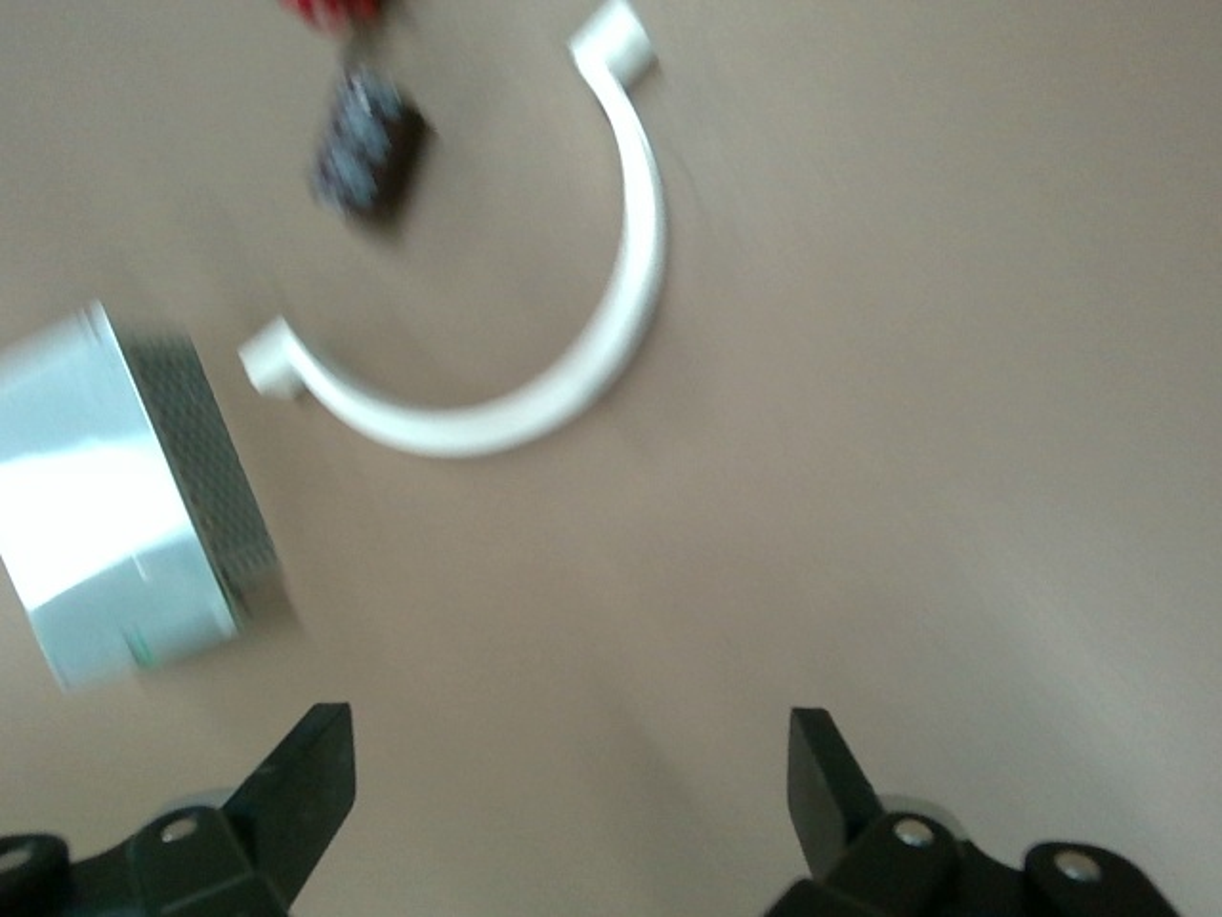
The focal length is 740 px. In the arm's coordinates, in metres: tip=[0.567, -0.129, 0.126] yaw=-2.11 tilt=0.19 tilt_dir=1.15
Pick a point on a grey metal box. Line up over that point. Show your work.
Grey metal box: pixel (125, 507)
Going straight down, the gripper lands at: (654, 586)
Offset right in the image ≈ -0.209 m
Offset up in the image ≈ 0.034 m
Image right, in the arm's axes = (cos(yaw), sin(yaw)) = (cos(-2.11), sin(-2.11)) = (-0.513, -0.858)
Image up, in the arm's axes = (-sin(yaw), cos(yaw)) = (0.858, -0.513)
Move = offset right × image right + offset up × image up = -0.209 × (-0.513, -0.858) + 0.034 × (0.858, -0.513) = (0.136, 0.162) m
Goal = tip + move = (0.567, -0.129) + (0.136, 0.162) = (0.703, 0.033) m
Distance to move = √(0.136² + 0.162²) = 0.212 m
Already lined up (within 0.02 m)? 0.212 ≥ 0.02, so no
